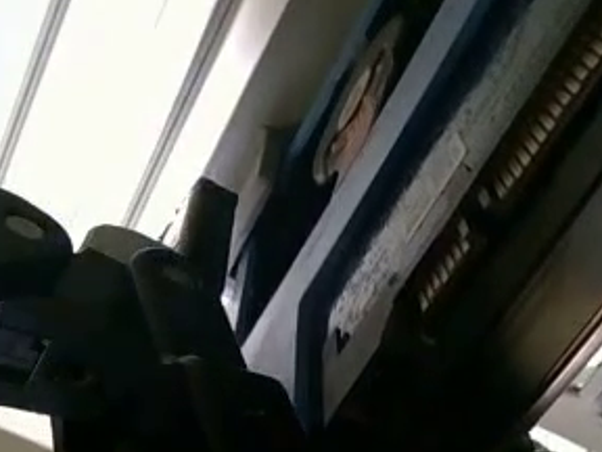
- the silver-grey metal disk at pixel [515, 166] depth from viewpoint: 9.0 cm.
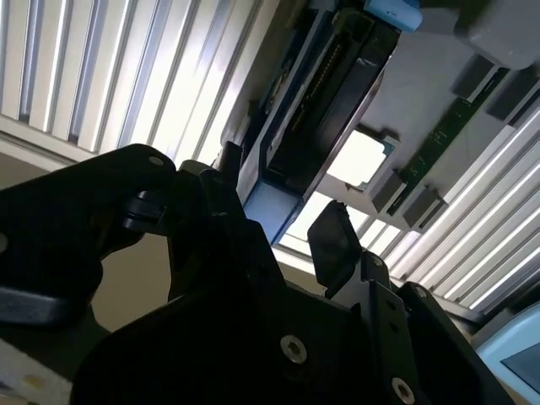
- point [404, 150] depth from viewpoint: 28.3 cm.
